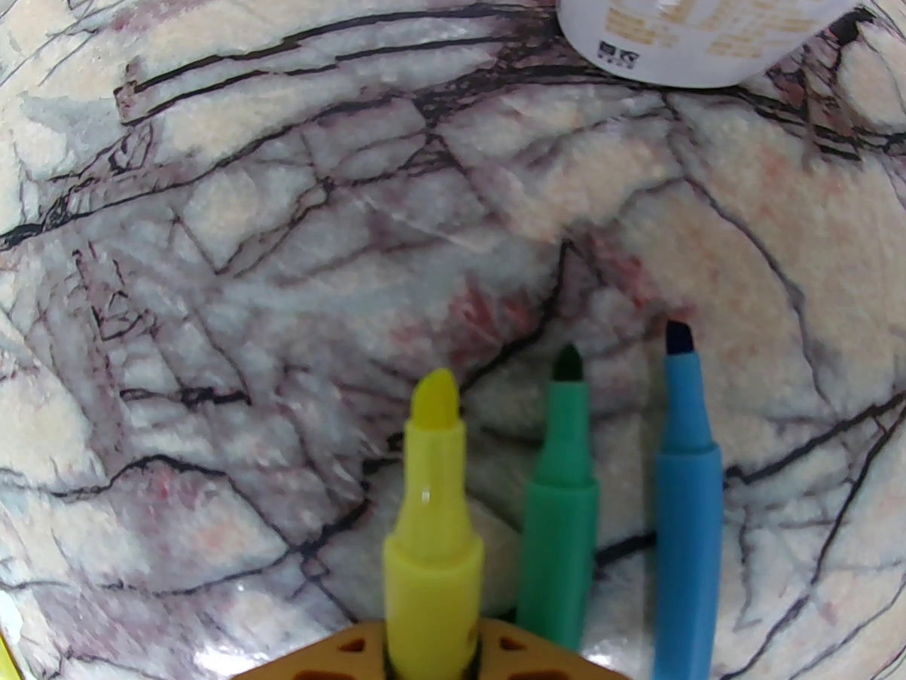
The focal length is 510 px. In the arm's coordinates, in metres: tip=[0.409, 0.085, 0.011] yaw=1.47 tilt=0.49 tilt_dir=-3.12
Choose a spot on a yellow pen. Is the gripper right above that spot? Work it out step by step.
Yellow pen: pixel (433, 489)
Going straight down, the gripper lands at: (445, 603)
Gap right in the picture: about -0.001 m
Gap up in the picture: about 0.028 m
Picture right, in the arm's axes = (cos(yaw), sin(yaw)) = (cos(1.47), sin(1.47)) = (0.101, 0.995)
Picture up, in the arm's axes = (-sin(yaw), cos(yaw)) = (-0.995, 0.101)
Move = gap right * picture right + gap up * picture up = -0.001 * (0.101, 0.995) + 0.028 * (-0.995, 0.101) = (-0.028, 0.002) m
Goal = tip + move = (0.409, 0.085) + (-0.028, 0.002) = (0.381, 0.087) m
Distance to move = sqrt((-0.028)^2 + 0.002^2) = 0.028 m
Lined up (within 0.02 m)? 0.028 >= 0.02, so no
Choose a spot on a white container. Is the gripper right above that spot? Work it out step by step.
White container: pixel (677, 13)
Going straight down, the gripper lands at: (445, 603)
Gap right in the picture: about 0.046 m
Gap up in the picture: about 0.112 m
Picture right, in the arm's axes = (cos(yaw), sin(yaw)) = (cos(1.47), sin(1.47)) = (0.101, 0.995)
Picture up, in the arm's axes = (-sin(yaw), cos(yaw)) = (-0.995, 0.101)
Move = gap right * picture right + gap up * picture up = 0.046 * (0.101, 0.995) + 0.112 * (-0.995, 0.101) = (-0.107, 0.057) m
Goal = tip + move = (0.409, 0.085) + (-0.107, 0.057) = (0.302, 0.142) m
Distance to move = sqrt((-0.107)^2 + 0.057^2) = 0.121 m
Lined up (within 0.02 m)? 0.121 >= 0.02, so no
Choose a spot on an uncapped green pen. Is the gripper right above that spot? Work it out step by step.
Uncapped green pen: pixel (562, 489)
Going straight down, the gripper lands at: (445, 603)
Gap right in the picture: about 0.022 m
Gap up in the picture: about 0.023 m
Picture right, in the arm's axes = (cos(yaw), sin(yaw)) = (cos(1.47), sin(1.47)) = (0.101, 0.995)
Picture up, in the arm's axes = (-sin(yaw), cos(yaw)) = (-0.995, 0.101)
Move = gap right * picture right + gap up * picture up = 0.022 * (0.101, 0.995) + 0.023 * (-0.995, 0.101) = (-0.021, 0.024) m
Goal = tip + move = (0.409, 0.085) + (-0.021, 0.024) = (0.388, 0.109) m
Distance to move = sqrt((-0.021)^2 + 0.024^2) = 0.032 m
Lined up (within 0.02 m)? 0.032 >= 0.02, so no
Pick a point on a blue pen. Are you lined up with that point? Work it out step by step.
Blue pen: pixel (680, 503)
Going straight down, the gripper lands at: (445, 603)
Gap right in the picture: about 0.046 m
Gap up in the picture: about 0.019 m
Picture right, in the arm's axes = (cos(yaw), sin(yaw)) = (cos(1.47), sin(1.47)) = (0.101, 0.995)
Picture up, in the arm's axes = (-sin(yaw), cos(yaw)) = (-0.995, 0.101)
Move = gap right * picture right + gap up * picture up = 0.046 * (0.101, 0.995) + 0.019 * (-0.995, 0.101) = (-0.014, 0.048) m
Goal = tip + move = (0.409, 0.085) + (-0.014, 0.048) = (0.395, 0.133) m
Distance to move = sqrt((-0.014)^2 + 0.048^2) = 0.050 m
Lined up (within 0.02 m)? 0.050 >= 0.02, so no
